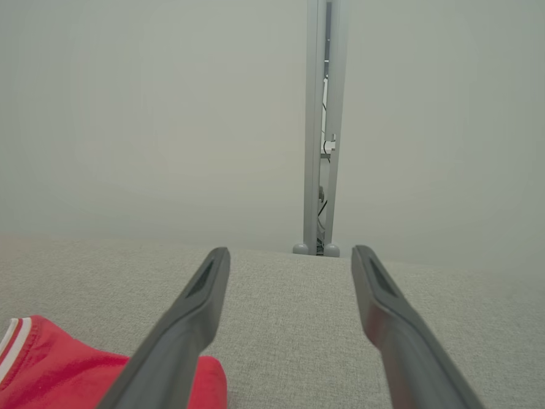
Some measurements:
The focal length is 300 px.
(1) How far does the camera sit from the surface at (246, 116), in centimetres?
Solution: 65.7 cm.
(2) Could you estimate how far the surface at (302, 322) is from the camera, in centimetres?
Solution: 28.4 cm.
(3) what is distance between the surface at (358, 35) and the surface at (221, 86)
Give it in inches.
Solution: 11.2 in.
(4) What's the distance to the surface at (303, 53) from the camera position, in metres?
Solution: 0.602 m.
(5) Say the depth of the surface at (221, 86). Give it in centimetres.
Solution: 64.8 cm.
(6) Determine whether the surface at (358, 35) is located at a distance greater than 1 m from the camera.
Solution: No.
